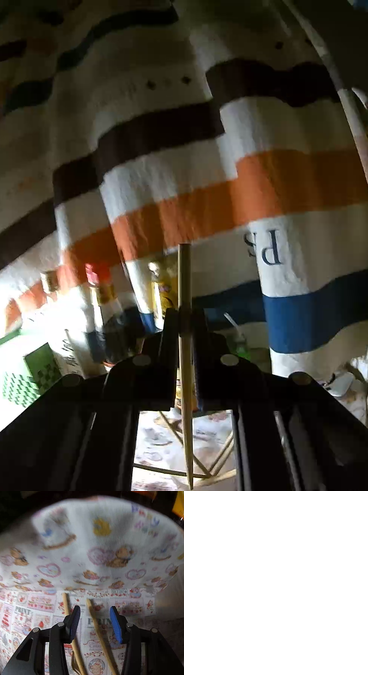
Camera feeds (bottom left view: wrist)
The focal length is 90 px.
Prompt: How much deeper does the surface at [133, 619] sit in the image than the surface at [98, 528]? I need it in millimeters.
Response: It's 76 mm deeper.

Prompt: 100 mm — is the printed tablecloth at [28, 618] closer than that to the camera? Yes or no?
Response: No.

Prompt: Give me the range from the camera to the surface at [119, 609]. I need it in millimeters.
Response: It's 147 mm away.

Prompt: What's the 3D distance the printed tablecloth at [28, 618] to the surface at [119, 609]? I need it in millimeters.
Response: Somewhere around 185 mm.

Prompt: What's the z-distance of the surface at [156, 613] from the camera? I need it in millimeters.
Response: The camera is 140 mm from the surface at [156, 613].

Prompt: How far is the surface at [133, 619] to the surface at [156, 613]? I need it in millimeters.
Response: About 59 mm apart.

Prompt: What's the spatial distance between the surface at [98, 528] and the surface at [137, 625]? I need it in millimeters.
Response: It comes to 162 mm.

